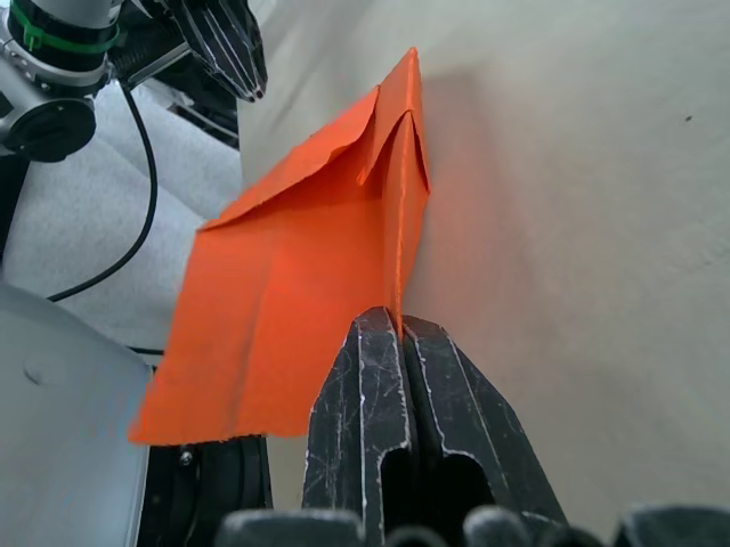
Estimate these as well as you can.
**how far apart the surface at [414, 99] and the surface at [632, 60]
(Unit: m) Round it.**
approx 0.06 meters

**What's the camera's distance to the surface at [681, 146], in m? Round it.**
Roughly 0.10 meters from the viewpoint.

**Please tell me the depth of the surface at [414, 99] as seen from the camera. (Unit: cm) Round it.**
Its depth is about 14 centimeters.

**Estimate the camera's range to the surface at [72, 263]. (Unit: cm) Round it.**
Close to 44 centimeters.

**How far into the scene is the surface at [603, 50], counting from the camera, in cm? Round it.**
It's roughly 13 centimeters from the lens.

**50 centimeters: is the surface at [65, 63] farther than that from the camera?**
No

